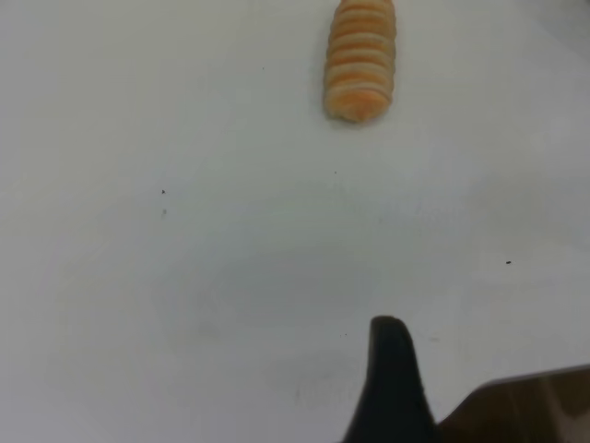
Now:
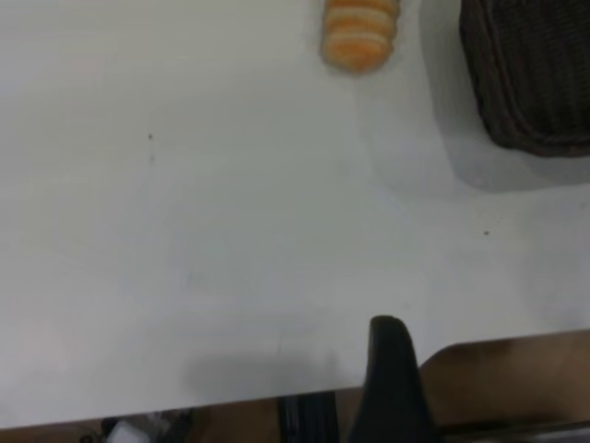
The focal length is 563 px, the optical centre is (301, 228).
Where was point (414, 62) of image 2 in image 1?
[415, 112]
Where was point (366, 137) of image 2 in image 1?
[376, 180]
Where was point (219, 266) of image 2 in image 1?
[235, 313]
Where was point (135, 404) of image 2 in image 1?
out of view
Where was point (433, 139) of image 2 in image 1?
[443, 176]
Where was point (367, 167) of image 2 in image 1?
[379, 207]
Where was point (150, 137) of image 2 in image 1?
[165, 196]
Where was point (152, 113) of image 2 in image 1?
[167, 175]
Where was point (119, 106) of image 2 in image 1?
[136, 172]
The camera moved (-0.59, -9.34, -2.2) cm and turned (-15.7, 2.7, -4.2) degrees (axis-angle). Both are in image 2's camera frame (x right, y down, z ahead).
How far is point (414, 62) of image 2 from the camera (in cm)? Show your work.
Match in image 1: (415, 112)
Lens distortion: small
Corrected for the turn = (415, 112) rotated by (15.7, -2.7, 4.2) degrees = (412, -52)
Disparity in y = -52 − 62 = -114 px
Pixels from centre = -52 − 228 = -280 px
Depth = (focal length × move down − pixels from centre × move ahead) / disparity = (563 × (-9.34) − (-280) × (-2.2)) / (-114) = (-5258.42 − 616) / (-114) = -5874.42 / (-114) = 51.5 cm
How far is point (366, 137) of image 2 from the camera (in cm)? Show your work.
Match in image 1: (376, 180)
Lens distortion: small
Corrected for the turn = (376, 180) rotated by (15.7, -2.7, 4.2) degrees = (362, 23)
Disparity in y = 23 − 137 = -114 px
Pixels from centre = 23 − 228 = -205 px
Depth = (focal length × move down − pixels from centre × move ahead) / disparity = (563 × (-9.34) − (-205) × (-2.2)) / (-114) = (-5258.42 − 451) / (-114) = -5709.42 / (-114) = 50.1 cm
